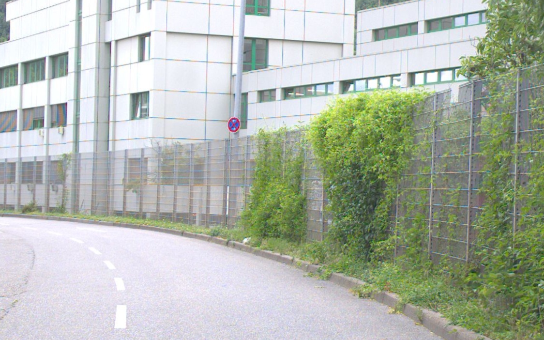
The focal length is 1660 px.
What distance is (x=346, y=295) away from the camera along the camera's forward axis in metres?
22.4

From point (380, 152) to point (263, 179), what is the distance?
646 inches

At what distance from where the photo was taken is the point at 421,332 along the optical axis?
1708 cm

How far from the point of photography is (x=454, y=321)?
55.5 ft

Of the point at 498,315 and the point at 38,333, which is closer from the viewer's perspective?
the point at 498,315

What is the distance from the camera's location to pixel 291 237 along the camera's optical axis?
36550mm

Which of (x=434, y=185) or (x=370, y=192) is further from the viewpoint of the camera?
(x=370, y=192)

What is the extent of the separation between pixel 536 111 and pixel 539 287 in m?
1.81

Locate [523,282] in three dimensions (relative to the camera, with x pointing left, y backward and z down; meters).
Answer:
(-2.43, -15.94, 1.07)

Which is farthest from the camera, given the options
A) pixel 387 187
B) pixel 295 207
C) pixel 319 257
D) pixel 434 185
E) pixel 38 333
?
pixel 295 207

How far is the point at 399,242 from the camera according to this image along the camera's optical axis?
24517mm

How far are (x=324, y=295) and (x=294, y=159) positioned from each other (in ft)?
47.9

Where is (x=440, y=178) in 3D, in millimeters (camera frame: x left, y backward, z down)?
(-2210, -21745, 113)

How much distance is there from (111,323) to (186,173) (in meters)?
34.3

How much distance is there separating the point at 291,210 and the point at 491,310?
2001 cm

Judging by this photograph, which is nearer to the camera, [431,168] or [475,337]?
[475,337]

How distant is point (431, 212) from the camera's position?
22.4 m

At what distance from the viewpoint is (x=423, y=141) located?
2259cm

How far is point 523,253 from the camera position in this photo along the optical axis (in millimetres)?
15961

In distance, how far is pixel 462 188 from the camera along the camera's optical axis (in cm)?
2026

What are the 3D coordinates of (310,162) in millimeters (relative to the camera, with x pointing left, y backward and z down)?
(-808, -34330, -162)

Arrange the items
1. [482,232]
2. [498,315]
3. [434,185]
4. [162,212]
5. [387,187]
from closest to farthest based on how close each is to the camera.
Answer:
[498,315]
[482,232]
[434,185]
[387,187]
[162,212]

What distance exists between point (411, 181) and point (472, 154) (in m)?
3.99
